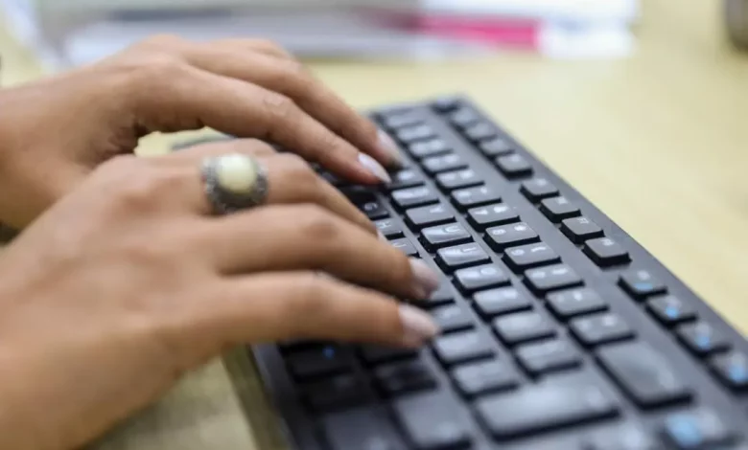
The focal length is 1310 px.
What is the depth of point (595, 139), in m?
0.541
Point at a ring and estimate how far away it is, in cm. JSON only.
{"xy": [234, 183], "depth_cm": 38.5}
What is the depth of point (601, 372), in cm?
35.7
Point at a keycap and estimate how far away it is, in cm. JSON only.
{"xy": [545, 407], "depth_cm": 34.4}
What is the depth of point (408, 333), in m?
0.366
